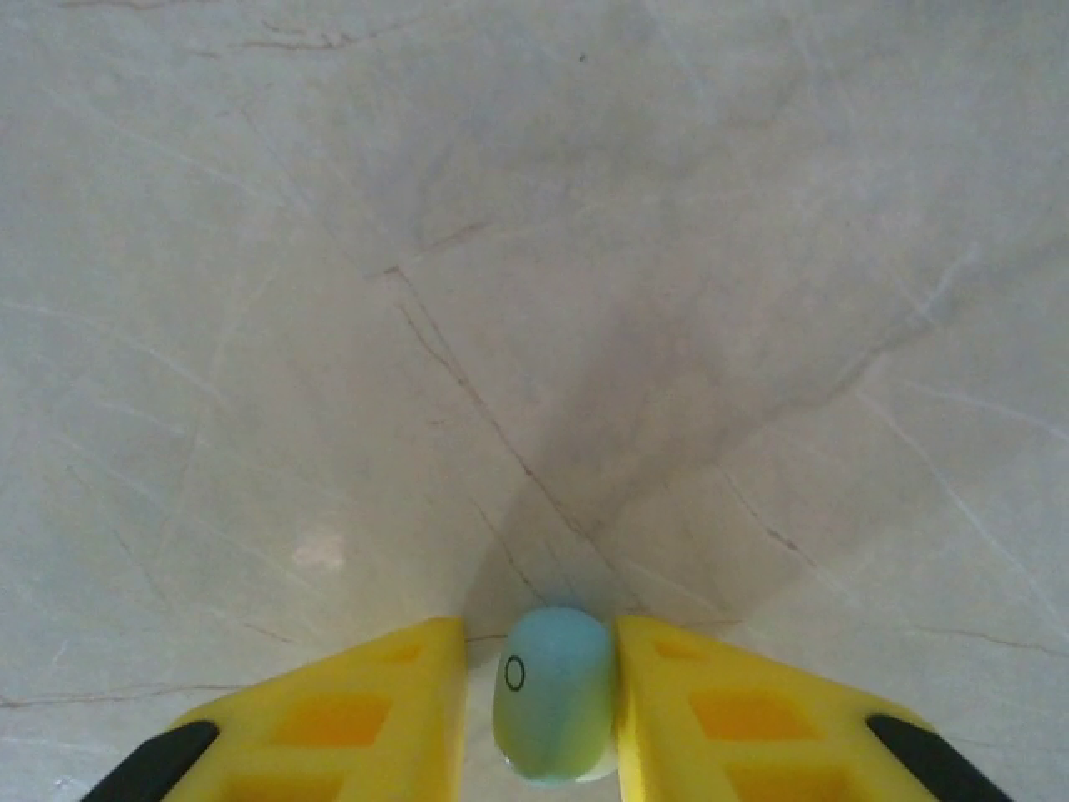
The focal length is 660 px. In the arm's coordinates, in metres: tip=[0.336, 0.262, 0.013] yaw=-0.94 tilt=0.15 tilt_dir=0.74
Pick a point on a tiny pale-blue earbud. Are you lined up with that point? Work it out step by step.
Tiny pale-blue earbud: at (555, 692)
Spot straight below the gripper: (537, 650)
Offset right in the image ≈ 0.002 m
Offset up in the image ≈ 0.003 m
Image right, in the arm's axes = (cos(yaw), sin(yaw)) = (cos(-0.94), sin(-0.94)) = (0.590, -0.808)
Image up, in the arm's axes = (-sin(yaw), cos(yaw)) = (0.808, 0.590)
Move = offset right × image right + offset up × image up = 0.002 × (0.590, -0.808) + 0.003 × (0.808, 0.590) = (0.004, 0.000) m
New position = tip + move = (0.336, 0.262) + (0.004, 0.000) = (0.340, 0.262) m
Distance to move = √(0.004² + 0.000²) = 0.004 m
Lined up (within 0.02 m)? 0.004 < 0.02, so yes
